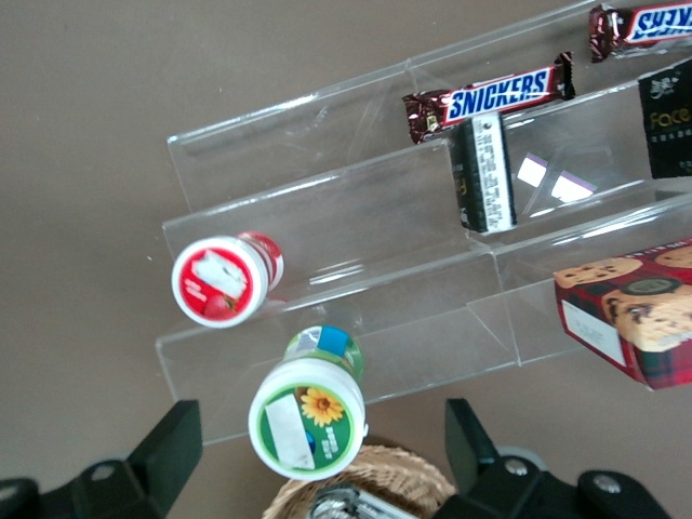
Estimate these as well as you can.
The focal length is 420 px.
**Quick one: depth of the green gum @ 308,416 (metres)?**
0.190m.

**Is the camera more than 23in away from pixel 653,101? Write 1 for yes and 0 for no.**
0

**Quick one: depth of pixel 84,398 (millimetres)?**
449mm.

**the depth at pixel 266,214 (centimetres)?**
33.0cm.

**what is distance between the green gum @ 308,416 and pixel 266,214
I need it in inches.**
7.2in.

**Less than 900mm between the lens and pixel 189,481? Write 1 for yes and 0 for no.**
1

